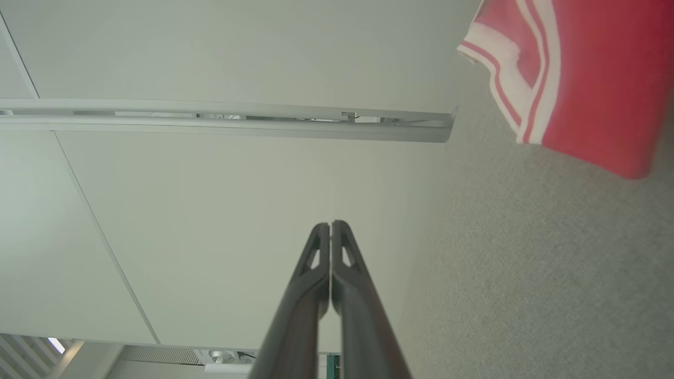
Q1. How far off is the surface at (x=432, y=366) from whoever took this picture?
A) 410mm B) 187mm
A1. A

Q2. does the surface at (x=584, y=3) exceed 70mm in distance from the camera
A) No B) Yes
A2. B

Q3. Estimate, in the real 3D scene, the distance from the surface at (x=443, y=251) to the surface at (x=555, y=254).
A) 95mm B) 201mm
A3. B

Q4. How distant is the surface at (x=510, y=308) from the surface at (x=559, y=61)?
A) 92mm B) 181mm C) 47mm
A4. B

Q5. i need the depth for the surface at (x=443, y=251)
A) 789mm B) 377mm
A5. B

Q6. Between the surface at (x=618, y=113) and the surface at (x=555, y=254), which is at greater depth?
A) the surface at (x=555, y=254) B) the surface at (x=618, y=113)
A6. A

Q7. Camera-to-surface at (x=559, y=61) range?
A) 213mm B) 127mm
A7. B

